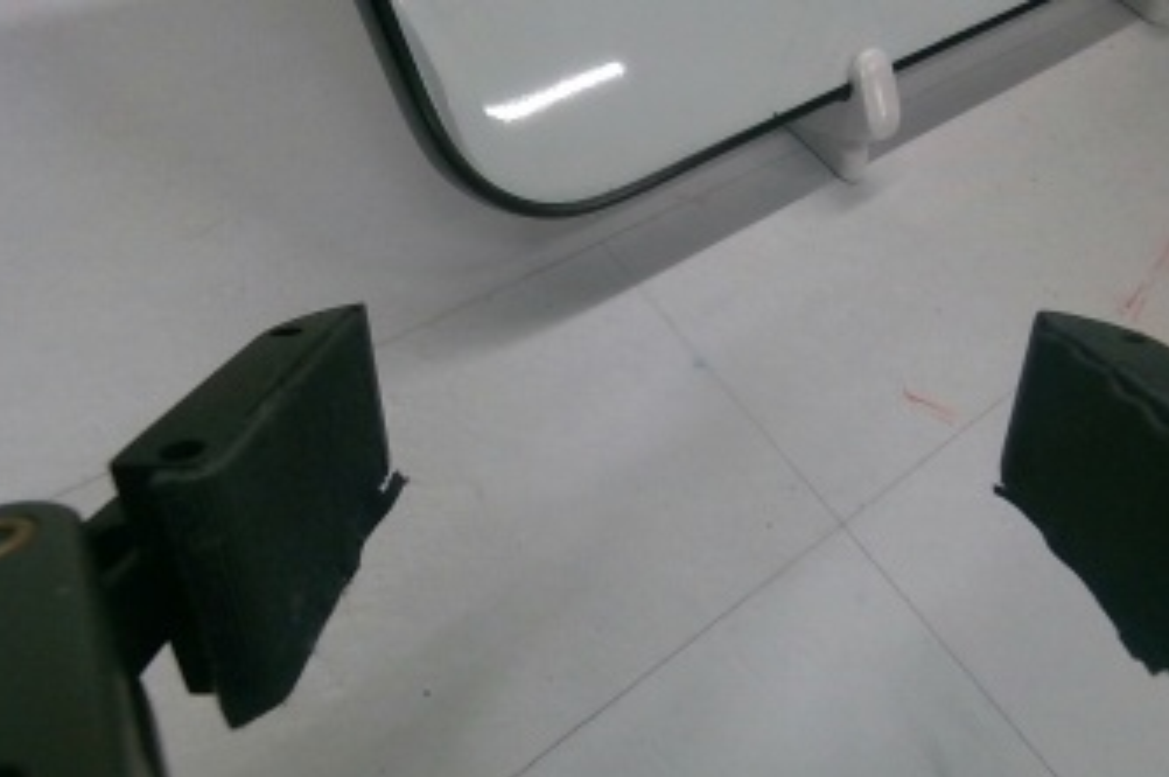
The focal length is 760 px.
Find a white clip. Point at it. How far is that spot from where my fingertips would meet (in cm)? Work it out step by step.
Where the fingertips would meet: at (684, 387), depth ≈ 10.8 cm
White clip: at (855, 124), depth ≈ 20.4 cm
Ahead = object depth - fingertip depth = 20.4 - 10.8 = 9.6 cm
Right of the fingertips ≈ 5.0 cm
Down from the fingertips ≈ -7.5 cm
Distance = √(ahead² + right² + down²) = √(9.6² + 5.0² + (-7.5)²) = 13.2 cm
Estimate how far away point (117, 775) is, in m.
0.044
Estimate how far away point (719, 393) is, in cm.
18.0
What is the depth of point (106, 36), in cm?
20.5
